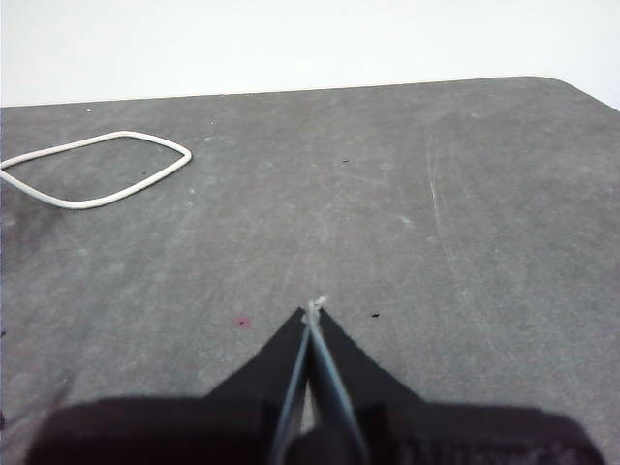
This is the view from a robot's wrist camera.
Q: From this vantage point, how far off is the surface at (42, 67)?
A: about 0.679 meters
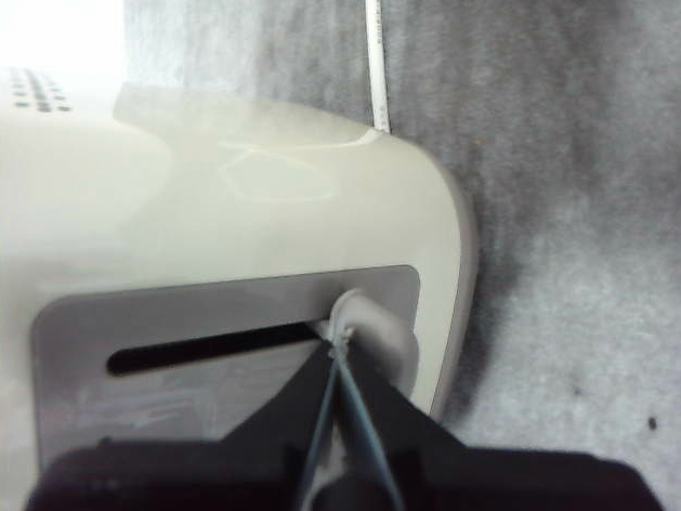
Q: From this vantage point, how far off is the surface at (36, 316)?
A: about 0.100 meters
